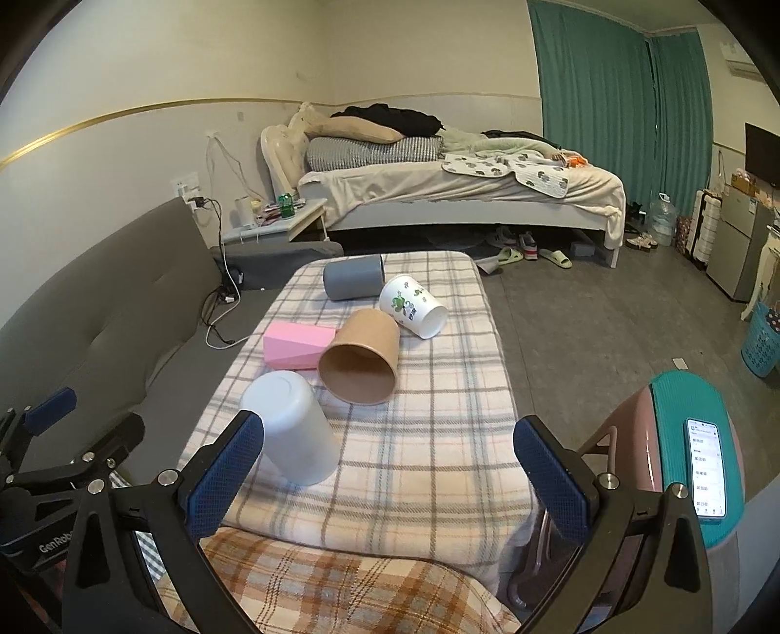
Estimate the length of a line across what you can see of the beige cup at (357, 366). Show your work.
Actual size: about 11.0 cm
Edge pixels: (355, 403), (361, 309)
Size in pixels = sqrt((361 - 355)^2 + (403 - 309)^2) = 94 px
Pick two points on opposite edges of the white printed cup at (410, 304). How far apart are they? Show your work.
Actual size: about 10.1 cm
Edge pixels: (385, 284), (441, 328)
Size in pixels = sqrt((441 - 385)^2 + (328 - 284)^2) = 71 px
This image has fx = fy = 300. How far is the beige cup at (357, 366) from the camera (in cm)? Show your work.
Distance = focal length * actual size / size in pixels = 300 * 11.0 / 94 = 35.1 cm
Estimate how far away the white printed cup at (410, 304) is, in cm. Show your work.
Distance = focal length * actual size / size in pixels = 300 * 10.1 / 71 = 42.7 cm
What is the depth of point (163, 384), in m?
0.68
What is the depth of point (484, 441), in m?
0.28
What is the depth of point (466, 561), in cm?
18.6
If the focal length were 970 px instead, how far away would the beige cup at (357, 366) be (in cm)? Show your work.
Distance = focal length * actual size / size in pixels = 970 * 11.0 / 94 = 113.5 cm
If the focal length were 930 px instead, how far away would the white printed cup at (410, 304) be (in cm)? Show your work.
Distance = focal length * actual size / size in pixels = 930 * 10.1 / 71 = 132.3 cm
